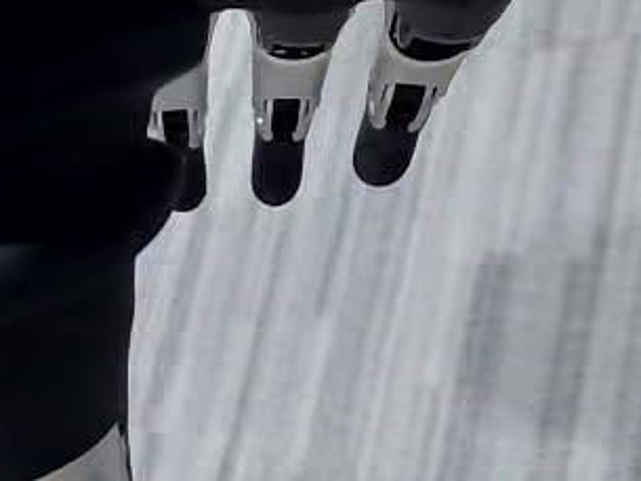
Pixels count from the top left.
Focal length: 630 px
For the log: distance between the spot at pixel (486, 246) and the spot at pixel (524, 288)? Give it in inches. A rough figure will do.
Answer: roughly 2 inches
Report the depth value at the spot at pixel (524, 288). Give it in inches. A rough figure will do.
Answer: roughly 23 inches
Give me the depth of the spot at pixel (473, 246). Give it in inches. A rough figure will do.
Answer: roughly 24 inches
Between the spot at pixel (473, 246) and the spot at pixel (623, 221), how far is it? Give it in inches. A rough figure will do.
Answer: roughly 4 inches
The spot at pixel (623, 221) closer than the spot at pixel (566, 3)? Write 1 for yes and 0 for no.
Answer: 1
